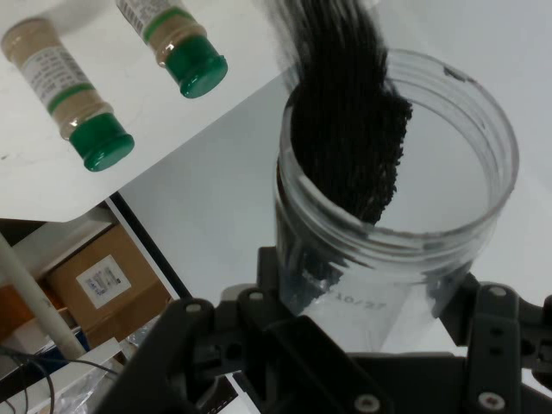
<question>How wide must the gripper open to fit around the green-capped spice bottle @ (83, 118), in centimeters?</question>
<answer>3.2</answer>
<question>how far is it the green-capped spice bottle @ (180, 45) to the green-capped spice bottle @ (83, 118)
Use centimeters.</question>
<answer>7.8</answer>
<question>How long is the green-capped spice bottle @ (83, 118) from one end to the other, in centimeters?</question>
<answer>10.6</answer>
